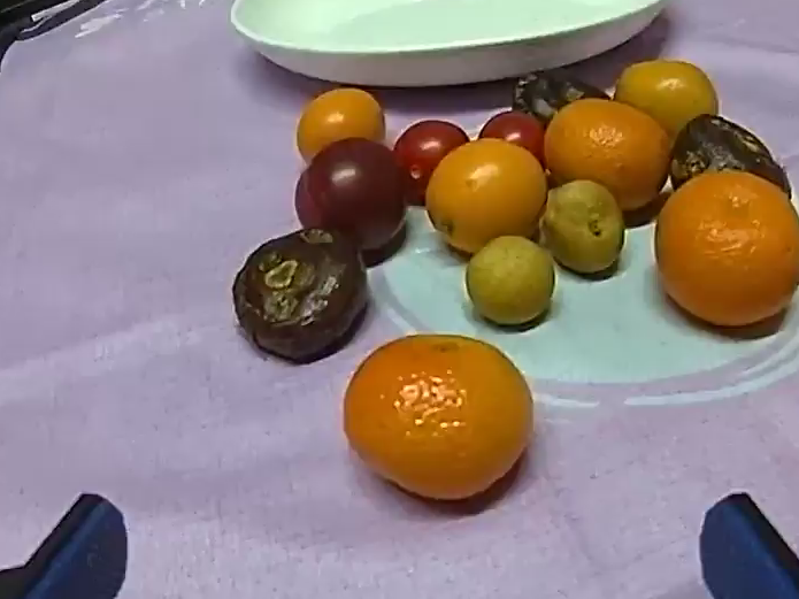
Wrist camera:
Prompt: Which sits closer to the frame's right border: the yellow-green fruit located at x=509, y=275 or the dark purple round fruit located at x=350, y=186?
Response: the yellow-green fruit

Prompt: Between the claim that the dark purple round fruit located at x=350, y=186 is further left than the yellow-green fruit located at x=509, y=275 and the claim that the yellow-green fruit located at x=509, y=275 is further left than the dark purple round fruit located at x=350, y=186, which is mistaken, the first claim or the second claim?
Response: the second claim

